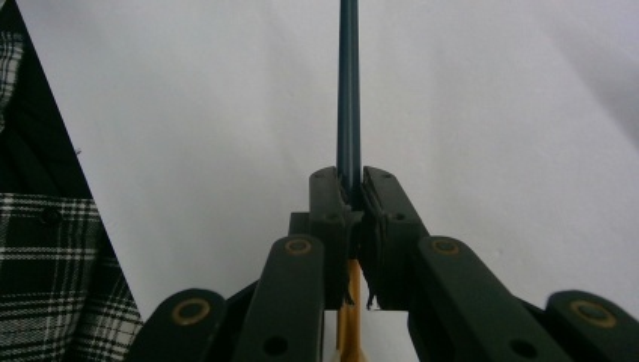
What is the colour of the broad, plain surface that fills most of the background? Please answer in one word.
White
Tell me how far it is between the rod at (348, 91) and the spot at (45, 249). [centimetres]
They're about 21.3 centimeters apart.
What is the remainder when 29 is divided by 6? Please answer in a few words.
The remainder is 5
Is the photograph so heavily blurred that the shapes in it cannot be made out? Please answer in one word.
No
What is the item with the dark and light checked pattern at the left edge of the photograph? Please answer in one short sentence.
It is a piece of plaid clothing.
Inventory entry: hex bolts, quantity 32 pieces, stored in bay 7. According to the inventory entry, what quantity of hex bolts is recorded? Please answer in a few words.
32 pieces
